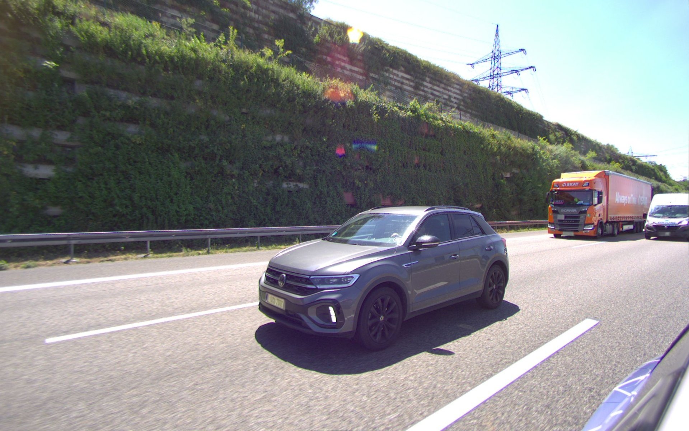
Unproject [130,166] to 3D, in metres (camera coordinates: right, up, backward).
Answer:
(-7.93, 1.63, -13.46)

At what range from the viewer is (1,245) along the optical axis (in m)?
9.12

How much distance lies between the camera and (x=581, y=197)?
2178cm

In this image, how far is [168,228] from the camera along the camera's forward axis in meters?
13.7

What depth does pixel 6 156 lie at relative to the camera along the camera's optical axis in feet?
38.1

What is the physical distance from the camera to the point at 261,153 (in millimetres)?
17718

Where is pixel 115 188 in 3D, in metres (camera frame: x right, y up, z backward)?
(-8.28, 0.82, -13.14)

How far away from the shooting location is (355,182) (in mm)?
21580

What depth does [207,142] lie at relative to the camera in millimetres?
15755

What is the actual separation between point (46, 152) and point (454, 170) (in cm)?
2560

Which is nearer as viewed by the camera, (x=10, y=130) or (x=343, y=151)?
(x=10, y=130)

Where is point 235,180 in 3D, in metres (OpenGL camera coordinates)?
(-4.68, 1.33, -15.93)

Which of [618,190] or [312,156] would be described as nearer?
[312,156]

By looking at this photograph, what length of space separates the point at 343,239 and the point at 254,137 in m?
13.8

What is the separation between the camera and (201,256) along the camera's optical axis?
36.3 ft

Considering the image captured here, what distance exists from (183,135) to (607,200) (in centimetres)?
2338

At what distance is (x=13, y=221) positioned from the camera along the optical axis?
11.3 m

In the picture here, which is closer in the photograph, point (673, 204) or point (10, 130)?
point (10, 130)

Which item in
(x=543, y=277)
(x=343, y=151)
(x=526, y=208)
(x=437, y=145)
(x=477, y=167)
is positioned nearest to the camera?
(x=543, y=277)

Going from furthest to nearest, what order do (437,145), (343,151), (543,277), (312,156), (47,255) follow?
(437,145)
(343,151)
(312,156)
(47,255)
(543,277)

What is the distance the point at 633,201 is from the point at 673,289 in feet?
74.8

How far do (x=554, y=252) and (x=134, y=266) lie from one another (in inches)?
541

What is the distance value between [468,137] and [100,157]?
89.9 feet
